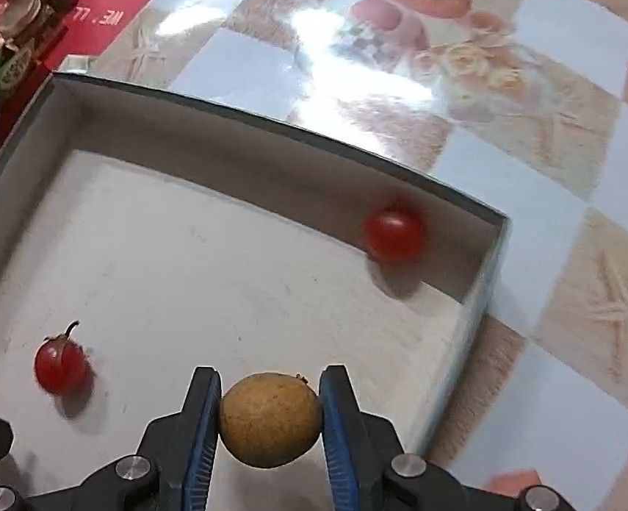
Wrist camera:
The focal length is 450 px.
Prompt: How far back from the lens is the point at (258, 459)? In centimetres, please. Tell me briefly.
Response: Close to 10.2 centimeters.

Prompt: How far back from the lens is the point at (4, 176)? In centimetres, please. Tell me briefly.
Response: Close to 17.6 centimeters.

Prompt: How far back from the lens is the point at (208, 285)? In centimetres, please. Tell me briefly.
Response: Close to 17.2 centimeters.

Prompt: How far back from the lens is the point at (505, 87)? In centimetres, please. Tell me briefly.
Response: Close to 18.2 centimeters.

